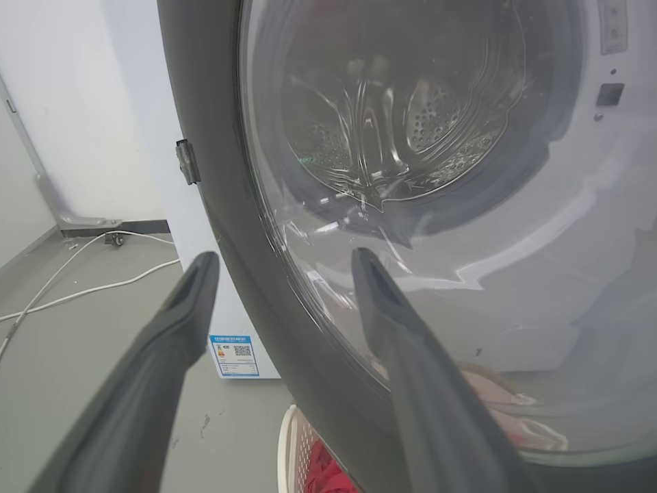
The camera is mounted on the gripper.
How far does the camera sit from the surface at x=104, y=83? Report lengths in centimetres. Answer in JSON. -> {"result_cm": 83.8}
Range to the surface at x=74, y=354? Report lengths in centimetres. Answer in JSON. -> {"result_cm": 70.0}
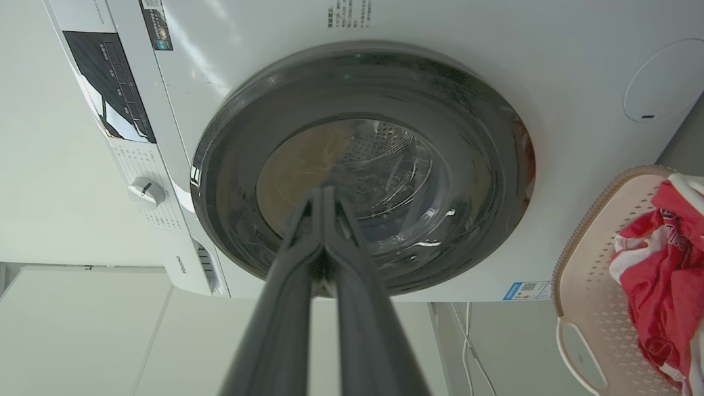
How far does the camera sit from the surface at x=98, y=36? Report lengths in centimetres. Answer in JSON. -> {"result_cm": 34.8}
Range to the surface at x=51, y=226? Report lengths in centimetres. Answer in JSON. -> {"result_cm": 115.1}
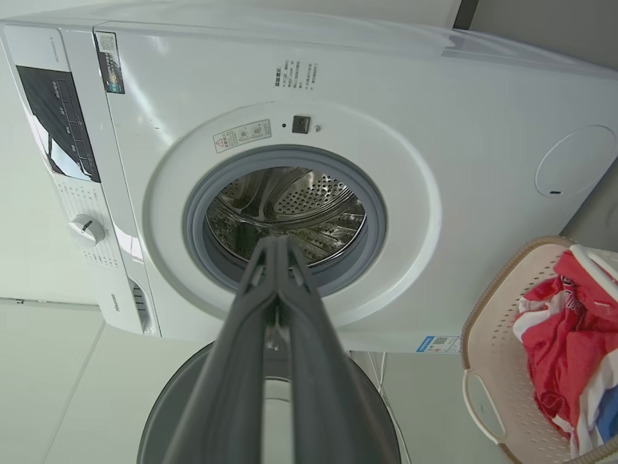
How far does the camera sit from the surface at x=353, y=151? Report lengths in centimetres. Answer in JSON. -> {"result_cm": 45.1}
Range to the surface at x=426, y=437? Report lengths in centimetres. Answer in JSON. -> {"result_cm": 98.4}
